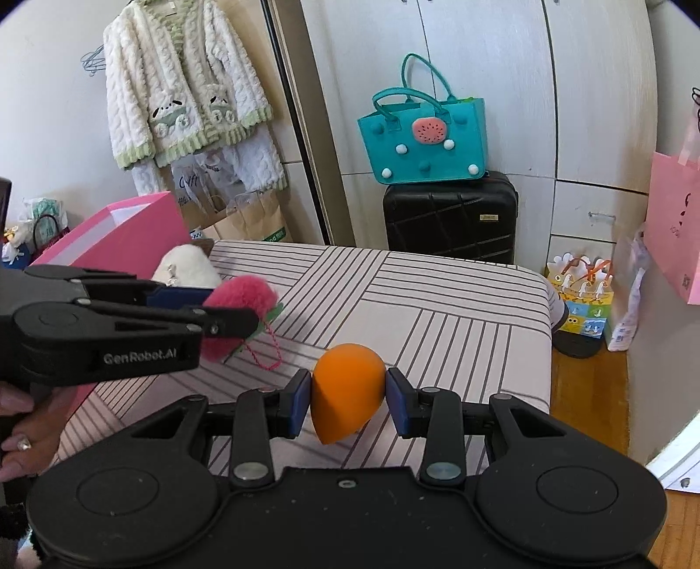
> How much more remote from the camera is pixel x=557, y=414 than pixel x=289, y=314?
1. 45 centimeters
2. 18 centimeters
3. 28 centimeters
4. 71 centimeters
1
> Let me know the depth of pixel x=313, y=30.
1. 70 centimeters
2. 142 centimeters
1
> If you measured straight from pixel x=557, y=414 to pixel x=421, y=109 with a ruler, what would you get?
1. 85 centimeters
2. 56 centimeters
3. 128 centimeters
1
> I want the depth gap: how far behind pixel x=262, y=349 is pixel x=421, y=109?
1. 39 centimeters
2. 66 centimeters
1
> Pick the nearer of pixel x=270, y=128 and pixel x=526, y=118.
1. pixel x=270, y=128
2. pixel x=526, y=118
2
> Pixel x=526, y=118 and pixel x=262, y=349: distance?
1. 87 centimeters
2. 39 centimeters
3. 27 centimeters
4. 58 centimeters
1
